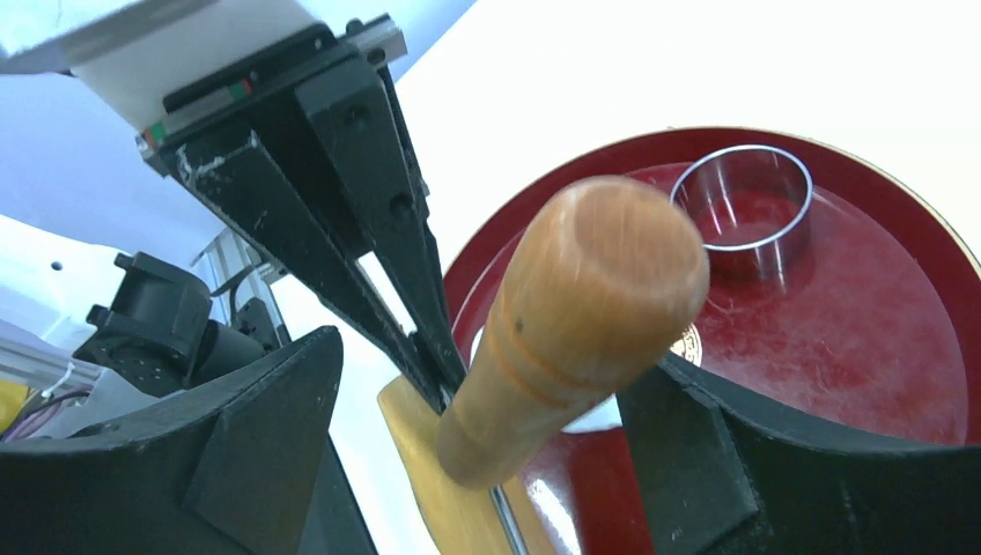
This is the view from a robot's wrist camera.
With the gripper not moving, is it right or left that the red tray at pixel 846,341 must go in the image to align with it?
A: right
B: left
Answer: B: left
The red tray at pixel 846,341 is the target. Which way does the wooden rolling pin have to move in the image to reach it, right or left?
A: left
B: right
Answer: B: right
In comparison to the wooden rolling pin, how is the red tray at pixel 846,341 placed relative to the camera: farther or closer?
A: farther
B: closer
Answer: A: farther
